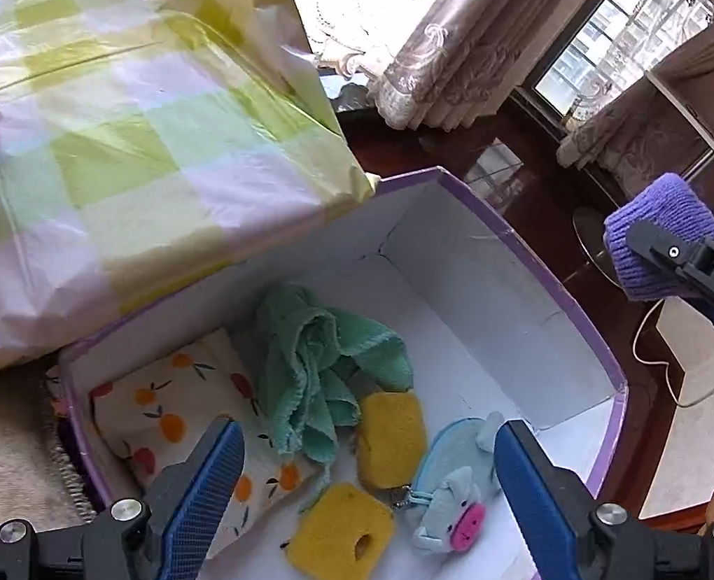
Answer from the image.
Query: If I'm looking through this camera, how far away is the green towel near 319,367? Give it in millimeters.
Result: 284 millimeters.
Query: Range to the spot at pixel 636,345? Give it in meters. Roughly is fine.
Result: 1.32 meters.
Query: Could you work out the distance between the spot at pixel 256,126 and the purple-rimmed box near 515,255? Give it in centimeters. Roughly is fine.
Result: 22 centimeters.
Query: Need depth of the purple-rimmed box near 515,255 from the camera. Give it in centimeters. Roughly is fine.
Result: 33 centimeters.
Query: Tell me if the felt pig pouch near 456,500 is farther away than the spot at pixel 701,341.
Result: No.
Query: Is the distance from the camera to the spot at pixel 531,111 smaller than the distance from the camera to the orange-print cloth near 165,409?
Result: No.
